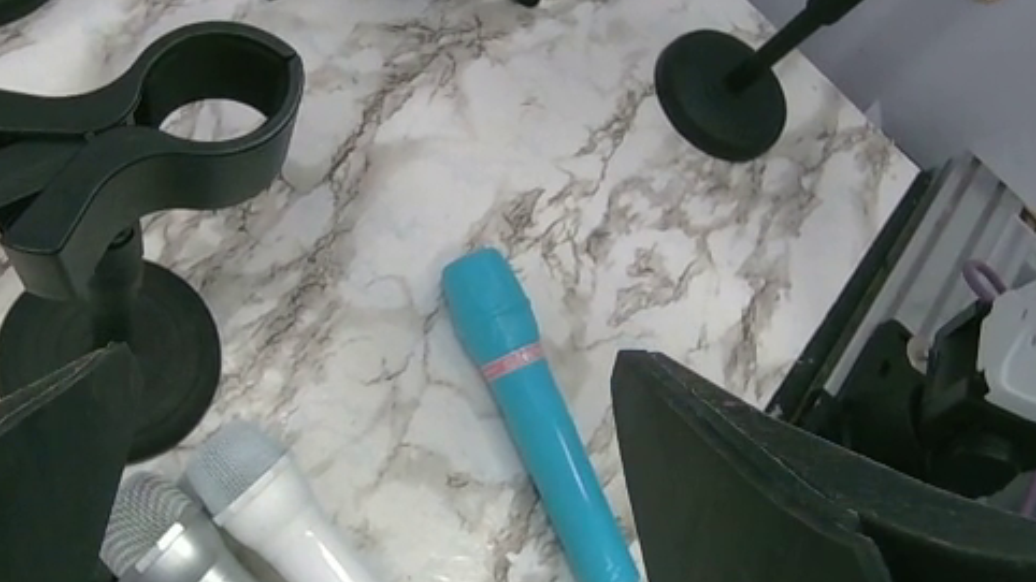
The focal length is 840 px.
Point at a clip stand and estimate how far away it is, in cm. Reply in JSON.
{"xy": [63, 172], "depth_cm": 21.9}
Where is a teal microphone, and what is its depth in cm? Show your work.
Pixel: (488, 306)
Edges: (528, 468), (582, 442)
Apparent size = √((582 - 528)² + (468 - 442)²) = 60 px
Real size ≈ 3.3 cm
Depth = focal length × real size / apparent size = 840 × 3.3 / 60 = 46.2 cm
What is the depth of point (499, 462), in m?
0.483
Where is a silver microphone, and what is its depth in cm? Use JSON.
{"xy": [164, 548], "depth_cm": 36.6}
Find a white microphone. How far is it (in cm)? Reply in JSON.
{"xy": [246, 477], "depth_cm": 39.0}
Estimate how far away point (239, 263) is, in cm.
47.6
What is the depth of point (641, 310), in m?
0.553
